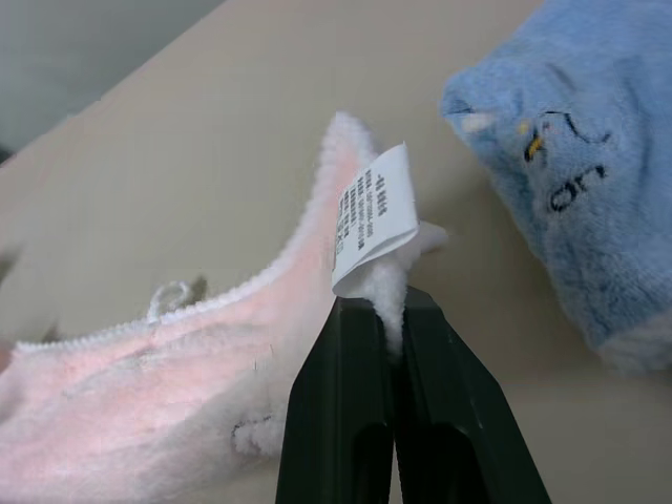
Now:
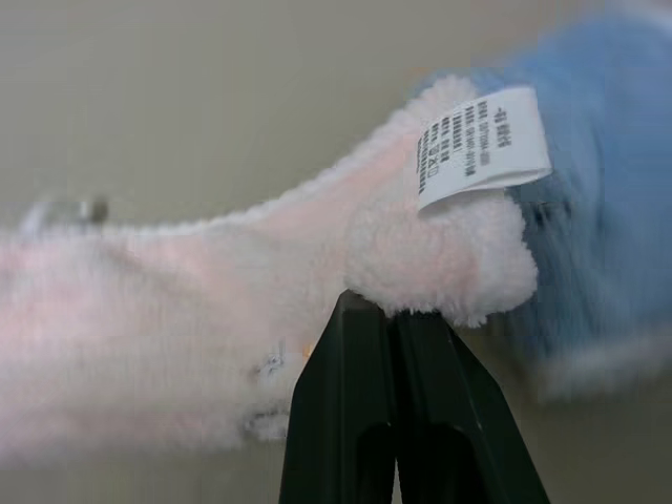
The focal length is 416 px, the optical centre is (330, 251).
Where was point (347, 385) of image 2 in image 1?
on the gripper
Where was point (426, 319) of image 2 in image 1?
on the gripper
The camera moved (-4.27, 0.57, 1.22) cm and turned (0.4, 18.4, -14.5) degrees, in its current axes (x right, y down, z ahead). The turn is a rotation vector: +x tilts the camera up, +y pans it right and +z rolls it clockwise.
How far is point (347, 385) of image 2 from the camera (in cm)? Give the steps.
Same point in image 1: it moves with the camera, so can't triangulate
Estimated depth ≈ 6.1 cm
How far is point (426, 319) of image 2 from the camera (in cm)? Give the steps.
Same point in image 1: it moves with the camera, so can't triangulate
Estimated depth ≈ 7.1 cm
